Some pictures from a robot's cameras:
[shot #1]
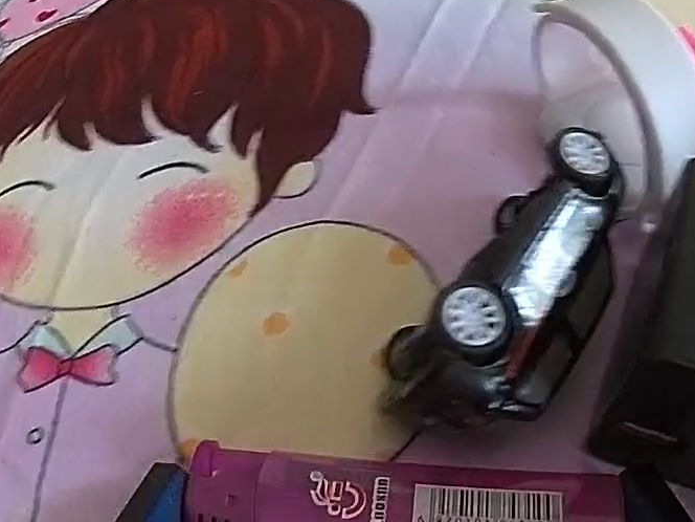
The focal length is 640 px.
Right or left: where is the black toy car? right
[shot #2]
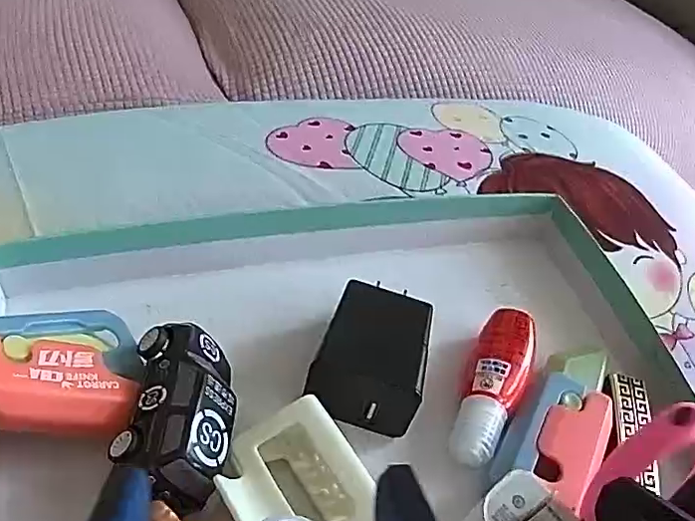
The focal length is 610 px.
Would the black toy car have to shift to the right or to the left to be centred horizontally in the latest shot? right
